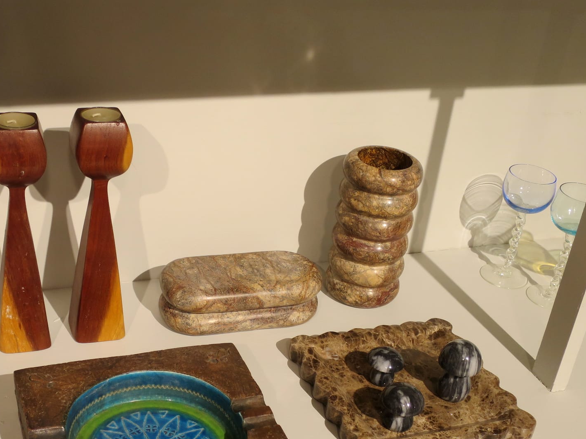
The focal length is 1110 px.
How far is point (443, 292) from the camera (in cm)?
114.2
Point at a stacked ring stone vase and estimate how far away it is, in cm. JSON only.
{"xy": [372, 225], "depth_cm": 104.2}
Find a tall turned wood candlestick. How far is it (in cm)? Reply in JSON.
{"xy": [18, 243], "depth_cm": 94.7}
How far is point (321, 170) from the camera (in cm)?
111.9
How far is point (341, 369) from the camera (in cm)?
97.6
